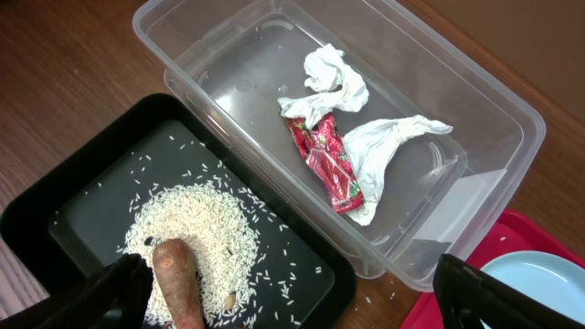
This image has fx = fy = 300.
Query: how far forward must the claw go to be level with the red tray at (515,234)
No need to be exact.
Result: 18 cm
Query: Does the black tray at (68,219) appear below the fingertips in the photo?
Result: no
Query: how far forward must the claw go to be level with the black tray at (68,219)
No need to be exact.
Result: 17 cm
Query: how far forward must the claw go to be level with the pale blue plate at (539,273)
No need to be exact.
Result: 15 cm
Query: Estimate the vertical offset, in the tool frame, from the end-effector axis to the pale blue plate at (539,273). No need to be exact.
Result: down: 16 cm
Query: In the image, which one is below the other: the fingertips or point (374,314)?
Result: point (374,314)
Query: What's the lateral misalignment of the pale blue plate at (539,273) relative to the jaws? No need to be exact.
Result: right: 26 cm
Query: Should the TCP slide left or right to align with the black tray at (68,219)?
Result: left
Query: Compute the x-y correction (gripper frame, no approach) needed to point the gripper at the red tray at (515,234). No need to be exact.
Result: right: 24 cm / down: 14 cm
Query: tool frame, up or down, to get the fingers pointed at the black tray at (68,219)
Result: down
